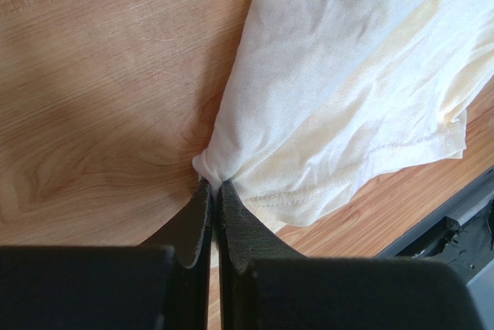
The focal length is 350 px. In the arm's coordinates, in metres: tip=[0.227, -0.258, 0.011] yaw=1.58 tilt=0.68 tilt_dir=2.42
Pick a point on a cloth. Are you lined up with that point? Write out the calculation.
Cloth: at (388, 24)
Where the gripper would land if it went straight down: (211, 179)
Error right in the picture ≈ 0.089 m
Error up in the picture ≈ 0.064 m
Picture right, in the arm's axes = (cos(yaw), sin(yaw)) = (cos(1.58), sin(1.58)) = (-0.009, 1.000)
Picture up, in the arm's axes = (-sin(yaw), cos(yaw)) = (-1.000, -0.009)
Move = error right · picture right + error up · picture up = 0.089 · (-0.009, 1.000) + 0.064 · (-1.000, -0.009) = (-0.065, 0.088) m
Target = tip + move = (0.227, -0.258) + (-0.065, 0.088) = (0.162, -0.170) m
Distance to move = √((-0.065)² + 0.088²) = 0.109 m
Lined up (within 0.02 m)? 0.109 ≥ 0.02, so no
